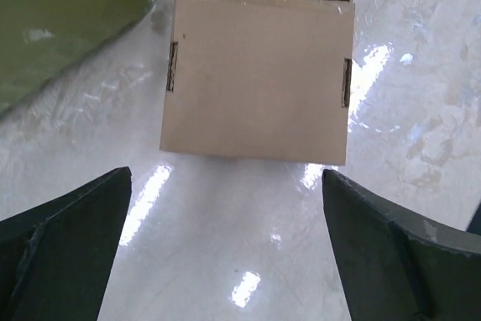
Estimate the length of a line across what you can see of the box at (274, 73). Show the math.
Physical span: about 10.9 cm
Opposite edges: (169, 66), (350, 79)
Apparent span = sqrt((350 - 169)^2 + (79 - 66)^2) = 181 px
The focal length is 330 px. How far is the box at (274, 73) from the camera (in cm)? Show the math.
Distance = focal length * physical span / apparent span = 330 * 10.9 / 181 = 19.9 cm
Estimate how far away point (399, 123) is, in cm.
26.0
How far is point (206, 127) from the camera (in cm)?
19.3
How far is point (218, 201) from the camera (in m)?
0.252
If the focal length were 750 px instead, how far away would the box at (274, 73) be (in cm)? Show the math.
Distance = focal length * physical span / apparent span = 750 * 10.9 / 181 = 45.2 cm
